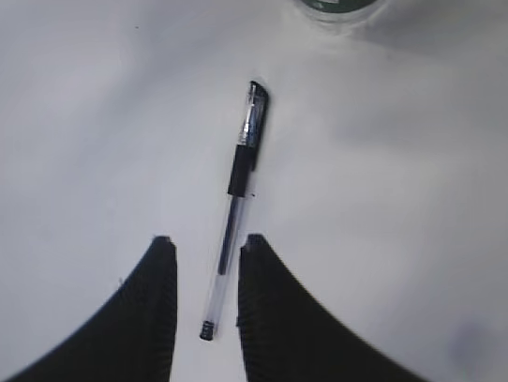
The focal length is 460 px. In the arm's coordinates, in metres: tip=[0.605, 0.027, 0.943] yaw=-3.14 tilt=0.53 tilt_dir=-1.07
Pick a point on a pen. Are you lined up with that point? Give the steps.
Pen: at (250, 136)
Going straight down, the gripper lands at: (272, 203)
Error right in the image ≈ -0.012 m
Error up in the image ≈ 0.040 m
Image right, in the arm's axes = (cos(yaw), sin(yaw)) = (cos(-3.14), sin(-3.14)) = (-1.000, -0.002)
Image up, in the arm's axes = (-sin(yaw), cos(yaw)) = (0.002, -1.000)
Move = error right × image right + error up × image up = -0.012 × (-1.000, -0.002) + 0.040 × (0.002, -1.000) = (0.012, -0.040) m
Goal = tip + move = (0.605, 0.027) + (0.012, -0.040) = (0.617, -0.013) m
Distance to move = √(0.012² + (-0.040)²) = 0.042 m
Lined up (within 0.02 m)? 0.042 ≥ 0.02, so no
